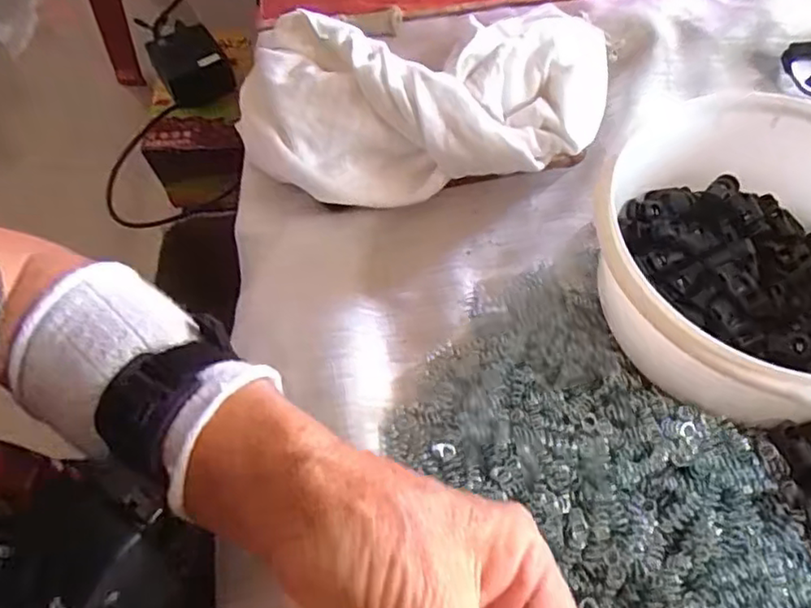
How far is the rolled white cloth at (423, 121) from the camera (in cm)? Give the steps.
Opposite edges: (240, 103), (607, 103)
Physical span ≈ 21.6 cm
Span in the image = 607 - 240 = 367 px
Focal length ≈ 640 px
Depth = focal length × physical span / span in the image = 640 × 21.6 / 367 = 37.7 cm
